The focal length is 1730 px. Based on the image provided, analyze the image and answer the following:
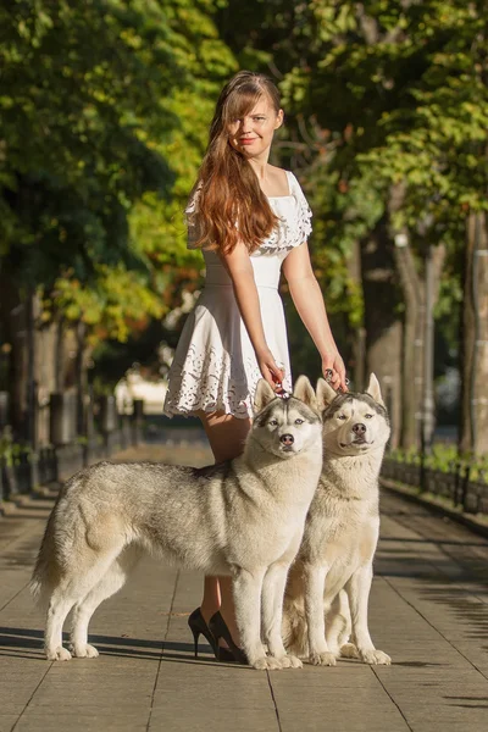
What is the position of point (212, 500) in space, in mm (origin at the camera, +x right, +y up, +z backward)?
(-148, -640, -8195)

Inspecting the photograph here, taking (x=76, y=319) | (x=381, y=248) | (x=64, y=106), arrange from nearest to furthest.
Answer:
(x=64, y=106)
(x=381, y=248)
(x=76, y=319)

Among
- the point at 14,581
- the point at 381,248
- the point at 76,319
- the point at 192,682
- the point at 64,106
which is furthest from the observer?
the point at 76,319

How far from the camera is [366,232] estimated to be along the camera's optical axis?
1419 inches

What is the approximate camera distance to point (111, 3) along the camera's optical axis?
23469 millimetres

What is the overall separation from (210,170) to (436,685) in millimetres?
2668

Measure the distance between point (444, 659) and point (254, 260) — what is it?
7.45ft

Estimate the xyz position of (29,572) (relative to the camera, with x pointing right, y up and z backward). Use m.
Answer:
(-1.64, -1.59, -13.24)

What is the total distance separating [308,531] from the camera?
8383mm

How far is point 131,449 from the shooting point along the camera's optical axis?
5122 cm

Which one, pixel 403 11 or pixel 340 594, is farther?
pixel 403 11

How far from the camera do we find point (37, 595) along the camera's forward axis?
8539mm

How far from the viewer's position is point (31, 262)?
80.5 ft

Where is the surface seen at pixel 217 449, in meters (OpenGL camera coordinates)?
(-0.13, -0.41, -8.57)

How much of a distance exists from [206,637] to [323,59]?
21.0 m

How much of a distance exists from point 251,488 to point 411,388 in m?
27.5

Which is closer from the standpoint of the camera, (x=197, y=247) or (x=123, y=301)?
(x=197, y=247)

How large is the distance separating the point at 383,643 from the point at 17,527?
29.3 ft

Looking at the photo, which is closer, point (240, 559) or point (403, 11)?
point (240, 559)

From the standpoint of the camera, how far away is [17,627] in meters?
9.91

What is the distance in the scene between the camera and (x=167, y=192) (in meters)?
24.2

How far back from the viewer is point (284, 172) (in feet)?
28.6

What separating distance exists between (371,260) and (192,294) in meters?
24.9
